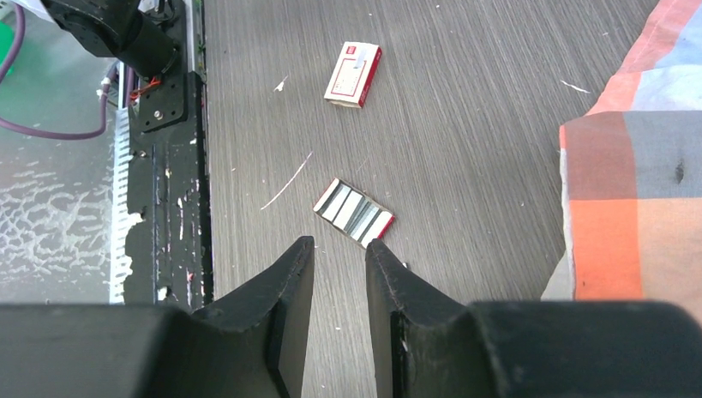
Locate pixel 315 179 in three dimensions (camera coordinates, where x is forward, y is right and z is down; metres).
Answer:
(0.374, -0.036, -0.019)

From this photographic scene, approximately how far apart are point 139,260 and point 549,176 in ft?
1.393

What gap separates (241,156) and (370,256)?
0.325 meters

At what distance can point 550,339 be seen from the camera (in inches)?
1.26

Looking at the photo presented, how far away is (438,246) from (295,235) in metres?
0.138

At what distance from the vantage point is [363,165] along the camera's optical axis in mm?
362

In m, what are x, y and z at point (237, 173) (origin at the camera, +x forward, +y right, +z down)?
(0.407, -0.125, -0.028)

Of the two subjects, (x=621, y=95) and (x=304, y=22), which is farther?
(x=304, y=22)

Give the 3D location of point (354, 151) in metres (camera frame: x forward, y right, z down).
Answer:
(0.369, 0.003, -0.047)

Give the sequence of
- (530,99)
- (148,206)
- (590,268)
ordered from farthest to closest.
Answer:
(148,206)
(530,99)
(590,268)

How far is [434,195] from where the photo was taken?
13.08 inches

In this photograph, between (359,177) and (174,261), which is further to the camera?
(174,261)

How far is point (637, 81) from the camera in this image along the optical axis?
0.293 m

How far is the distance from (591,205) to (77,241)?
21.20 inches

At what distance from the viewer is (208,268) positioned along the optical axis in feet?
1.286

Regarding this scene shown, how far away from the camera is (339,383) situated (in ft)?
1.027

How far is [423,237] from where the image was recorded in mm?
325

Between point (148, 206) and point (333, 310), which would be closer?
point (333, 310)

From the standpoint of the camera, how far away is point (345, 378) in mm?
313

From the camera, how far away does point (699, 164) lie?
0.686 ft

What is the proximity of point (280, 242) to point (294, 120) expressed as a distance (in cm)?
13.3

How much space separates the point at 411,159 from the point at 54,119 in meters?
0.533

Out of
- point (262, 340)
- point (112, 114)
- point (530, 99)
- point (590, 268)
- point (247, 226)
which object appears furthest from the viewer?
point (112, 114)
